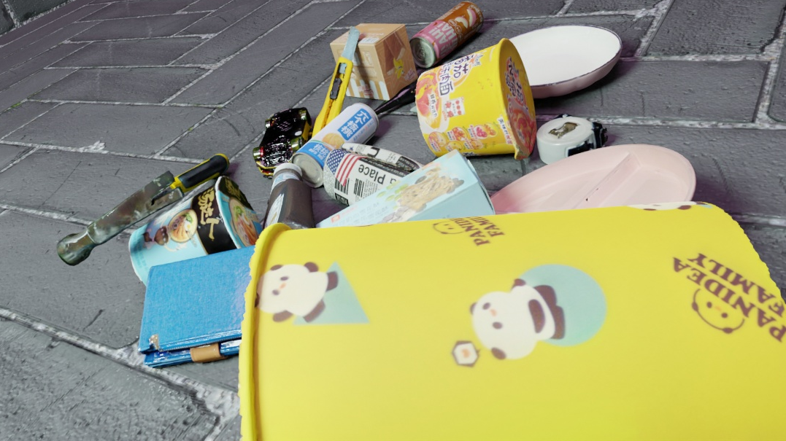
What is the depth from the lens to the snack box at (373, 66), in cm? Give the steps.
Edge pixels: (335, 61), (414, 62)
Real size across the line of sight ≈ 12.3 cm
Size in pixels = sqrt((414 - 335)^2 + (62 - 61)^2) = 79 px
Focal length ≈ 670 px
Depth = focal length * real size / size in pixels = 670 * 12.3 / 79 = 104.3 cm
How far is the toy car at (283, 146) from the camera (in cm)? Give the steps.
Edge pixels: (307, 109), (256, 163)
Real size across the line of sight ≈ 10.7 cm
Size in pixels = sqrt((307 - 256)^2 + (163 - 109)^2) = 74 px
Depth = focal length * real size / size in pixels = 670 * 10.7 / 74 = 96.9 cm
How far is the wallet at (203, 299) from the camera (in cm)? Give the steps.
Edge pixels: (191, 258), (191, 362)
Real size across the line of sight ≈ 10.1 cm
Size in pixels = 362 - 258 = 104 px
Depth = focal length * real size / size in pixels = 670 * 10.1 / 104 = 65.1 cm
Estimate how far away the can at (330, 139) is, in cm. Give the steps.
Edge pixels: (302, 178), (374, 110)
Real size across the line of sight ≈ 13.0 cm
Size in pixels = sqrt((374 - 302)^2 + (178 - 110)^2) = 99 px
Depth = focal length * real size / size in pixels = 670 * 13.0 / 99 = 88.0 cm
